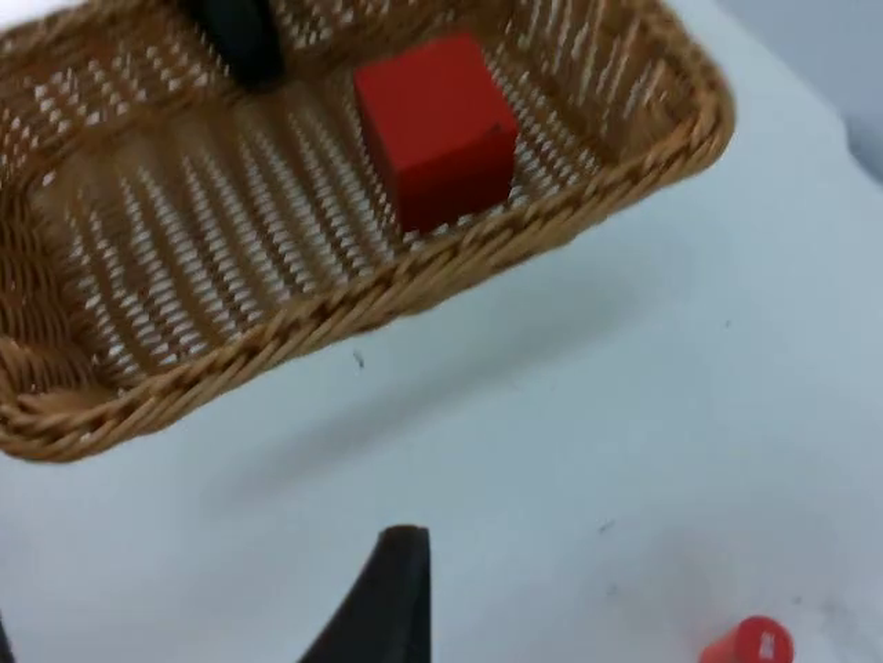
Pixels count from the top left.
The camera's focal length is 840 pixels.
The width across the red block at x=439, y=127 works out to 6 cm.
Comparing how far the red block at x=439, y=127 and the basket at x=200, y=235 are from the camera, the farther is the basket.
